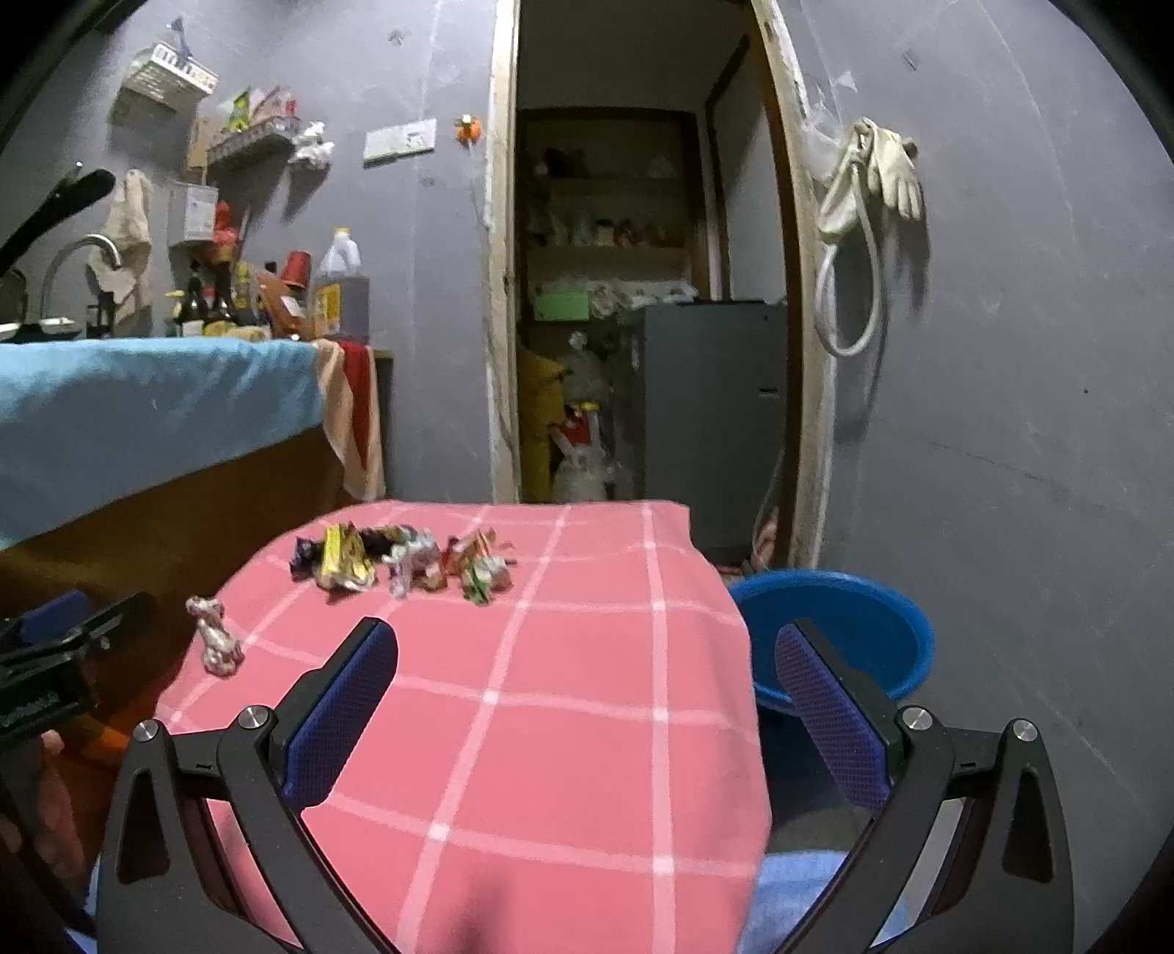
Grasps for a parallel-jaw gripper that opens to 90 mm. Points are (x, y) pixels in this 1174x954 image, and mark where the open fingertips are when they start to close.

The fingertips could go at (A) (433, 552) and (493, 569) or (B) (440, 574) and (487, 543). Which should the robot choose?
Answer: A

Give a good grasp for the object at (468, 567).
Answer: [[387, 574], [422, 589]]

